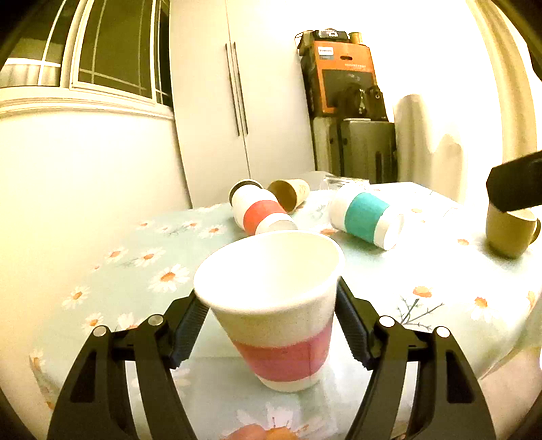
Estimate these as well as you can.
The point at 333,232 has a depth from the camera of thirty-one centimetres.
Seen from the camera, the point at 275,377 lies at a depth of ten centimetres.
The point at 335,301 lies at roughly ten centimetres from the camera.
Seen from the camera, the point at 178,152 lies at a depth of one hundred forty-seven centimetres.
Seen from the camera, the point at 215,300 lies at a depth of eight centimetres.
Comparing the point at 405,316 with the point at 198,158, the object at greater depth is the point at 198,158.
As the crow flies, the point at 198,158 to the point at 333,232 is one hundred forty-one centimetres.
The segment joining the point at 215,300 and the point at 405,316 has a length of sixteen centimetres.
